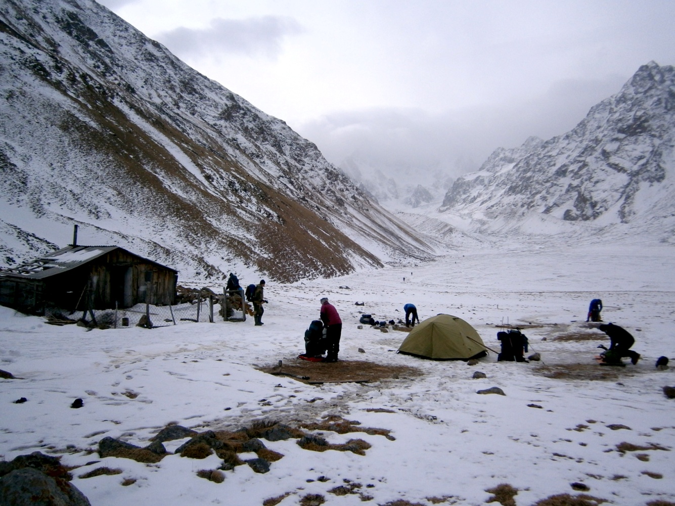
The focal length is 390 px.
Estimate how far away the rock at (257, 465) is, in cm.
505.9
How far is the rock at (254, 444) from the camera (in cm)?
554.7
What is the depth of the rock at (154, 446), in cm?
523.4
